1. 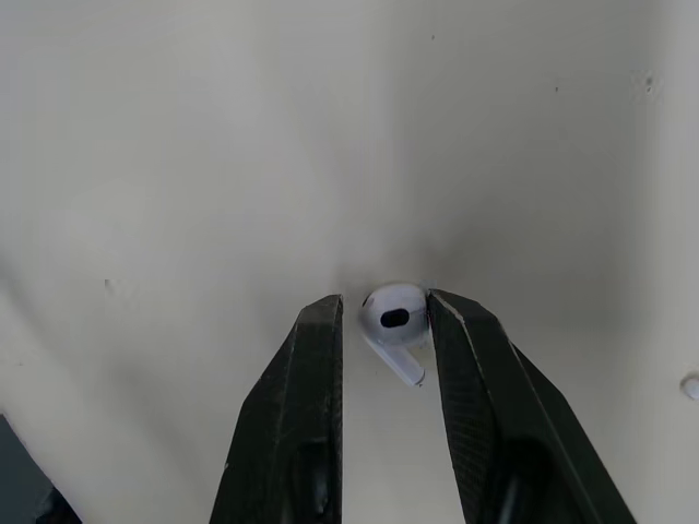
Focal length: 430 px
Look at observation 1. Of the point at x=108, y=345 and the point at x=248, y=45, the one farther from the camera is the point at x=108, y=345.
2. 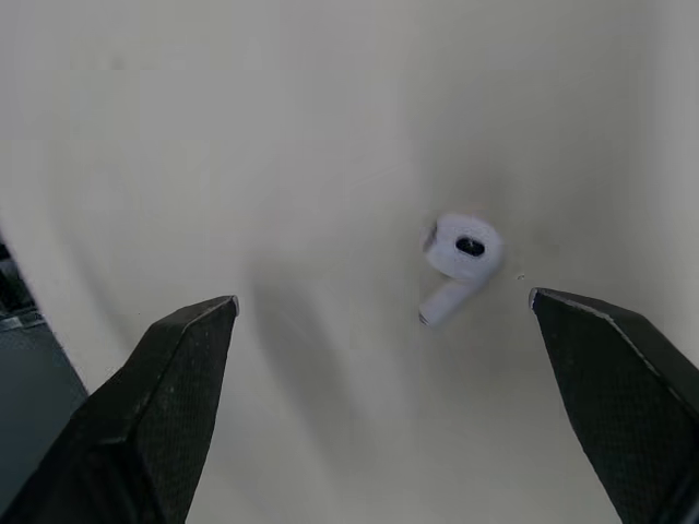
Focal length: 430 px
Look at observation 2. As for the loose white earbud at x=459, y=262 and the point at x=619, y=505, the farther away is the loose white earbud at x=459, y=262.
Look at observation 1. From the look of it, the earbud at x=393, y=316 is 10 cm from the camera.
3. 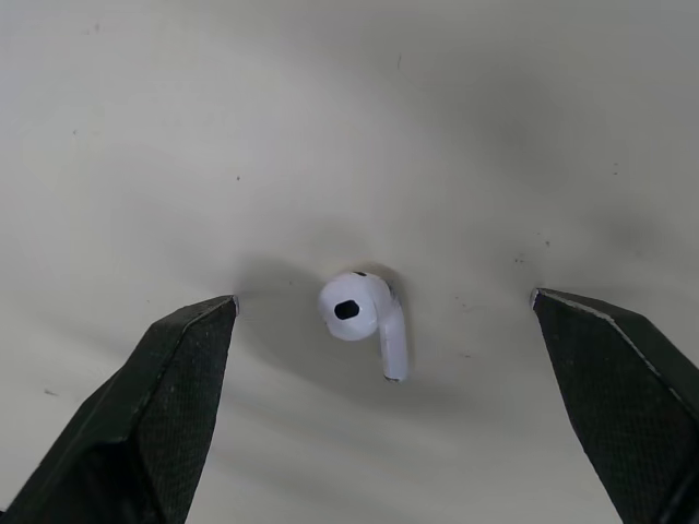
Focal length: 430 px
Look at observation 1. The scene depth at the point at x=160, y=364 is 12 cm.
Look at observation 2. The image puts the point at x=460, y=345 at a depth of 11 cm.
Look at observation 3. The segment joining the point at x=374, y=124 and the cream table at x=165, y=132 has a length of 5 cm.
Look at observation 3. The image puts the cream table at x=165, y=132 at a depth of 9 cm.
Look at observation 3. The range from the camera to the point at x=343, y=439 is 11 cm.
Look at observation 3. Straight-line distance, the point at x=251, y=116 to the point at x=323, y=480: 10 cm.
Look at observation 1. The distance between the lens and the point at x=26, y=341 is 12 cm.
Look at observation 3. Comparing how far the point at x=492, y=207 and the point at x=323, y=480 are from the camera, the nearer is the point at x=492, y=207.
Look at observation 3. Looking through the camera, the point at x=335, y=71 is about 9 cm away.
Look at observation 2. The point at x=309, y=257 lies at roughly 11 cm from the camera.
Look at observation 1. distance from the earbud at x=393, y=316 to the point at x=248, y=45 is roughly 6 cm
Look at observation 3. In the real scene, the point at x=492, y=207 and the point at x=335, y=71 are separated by 4 cm, point to point.
